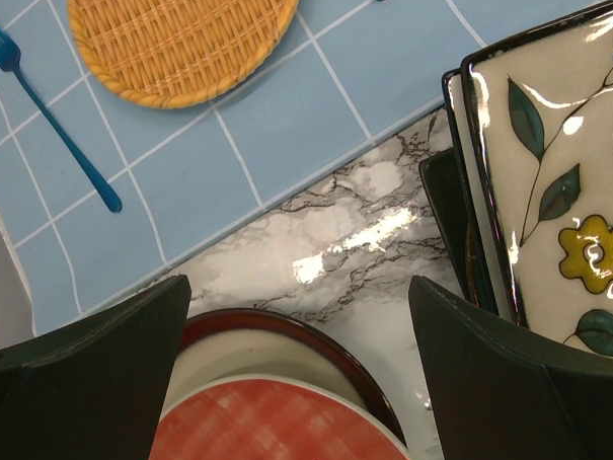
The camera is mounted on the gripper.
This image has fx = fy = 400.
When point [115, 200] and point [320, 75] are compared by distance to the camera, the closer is point [320, 75].
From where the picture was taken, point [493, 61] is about 6.9 inches away.
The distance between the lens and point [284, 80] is 10.5 inches.
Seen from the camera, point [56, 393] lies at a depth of 3.0 inches.
